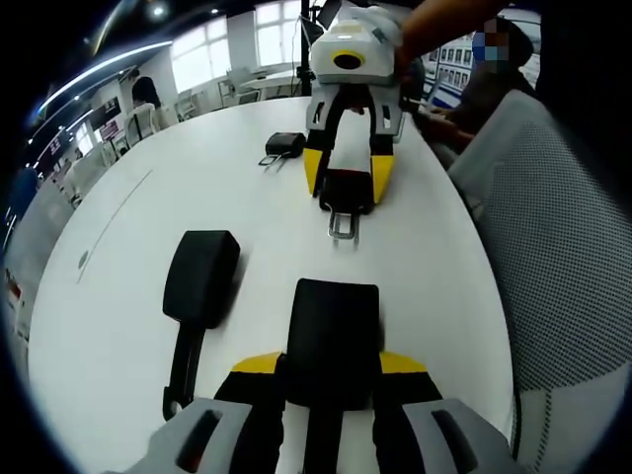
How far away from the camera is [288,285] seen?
0.503 ft

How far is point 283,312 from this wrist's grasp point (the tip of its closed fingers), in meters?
0.045

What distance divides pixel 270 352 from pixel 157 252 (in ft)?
0.568

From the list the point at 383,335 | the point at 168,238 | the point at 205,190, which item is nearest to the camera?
the point at 383,335

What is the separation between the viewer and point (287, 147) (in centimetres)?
25.1

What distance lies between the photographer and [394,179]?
233 millimetres

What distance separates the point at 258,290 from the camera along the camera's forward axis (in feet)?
0.495

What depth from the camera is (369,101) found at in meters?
0.180

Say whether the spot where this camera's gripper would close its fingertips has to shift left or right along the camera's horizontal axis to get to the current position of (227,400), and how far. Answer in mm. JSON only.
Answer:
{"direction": "left", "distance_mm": 42}

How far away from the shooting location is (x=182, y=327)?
0.123 metres

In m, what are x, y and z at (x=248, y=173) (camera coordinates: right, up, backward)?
(-0.104, 0.108, -0.251)

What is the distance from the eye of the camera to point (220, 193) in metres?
0.228

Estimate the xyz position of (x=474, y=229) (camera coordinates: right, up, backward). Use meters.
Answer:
(0.161, 0.026, -0.184)

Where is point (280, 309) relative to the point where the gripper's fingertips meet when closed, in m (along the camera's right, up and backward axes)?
(-0.036, 0.019, -0.026)

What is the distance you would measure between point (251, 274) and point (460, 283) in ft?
0.569

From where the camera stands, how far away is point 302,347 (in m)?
0.094

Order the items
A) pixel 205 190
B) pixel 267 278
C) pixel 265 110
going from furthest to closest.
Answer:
pixel 265 110
pixel 205 190
pixel 267 278

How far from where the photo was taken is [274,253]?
0.562 ft

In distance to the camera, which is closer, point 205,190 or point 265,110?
point 205,190

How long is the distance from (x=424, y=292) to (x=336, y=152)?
22.6 cm

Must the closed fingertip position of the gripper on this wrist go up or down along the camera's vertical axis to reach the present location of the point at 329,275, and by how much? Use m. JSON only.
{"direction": "up", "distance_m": 0.042}

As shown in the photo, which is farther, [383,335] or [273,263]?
[273,263]

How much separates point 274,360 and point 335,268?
0.088 meters

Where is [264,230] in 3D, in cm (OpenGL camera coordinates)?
(-5.8, 2.2, -18.7)

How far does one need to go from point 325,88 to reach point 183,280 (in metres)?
0.223

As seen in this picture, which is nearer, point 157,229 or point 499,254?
point 499,254

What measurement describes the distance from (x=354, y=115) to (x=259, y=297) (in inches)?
17.43
